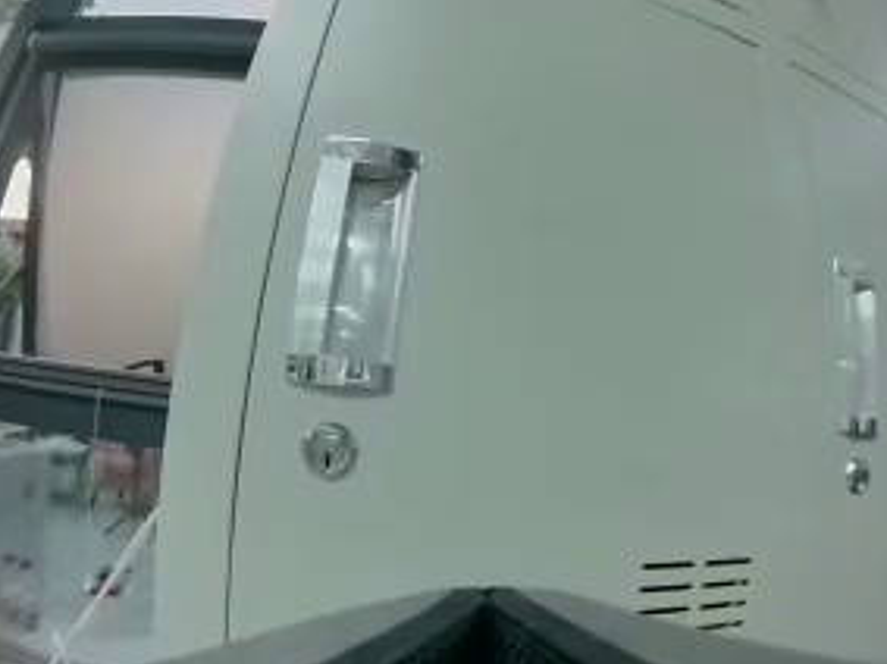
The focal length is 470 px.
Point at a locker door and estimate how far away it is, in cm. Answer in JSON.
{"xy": [534, 333], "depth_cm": 20.1}
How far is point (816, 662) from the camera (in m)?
0.064
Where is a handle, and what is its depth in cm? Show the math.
Position in the image: (349, 270)
Edges: (303, 258), (402, 272)
Size in the image = sqrt((402 - 303)^2 + (272 - 258)^2) = 100 px
Physical size ≈ 4.1 cm
Distance from the camera = focal length * physical size / size in the image = 470 * 4.1 / 100 = 19.3 cm
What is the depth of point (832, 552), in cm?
22.5
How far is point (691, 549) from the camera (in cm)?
20.5
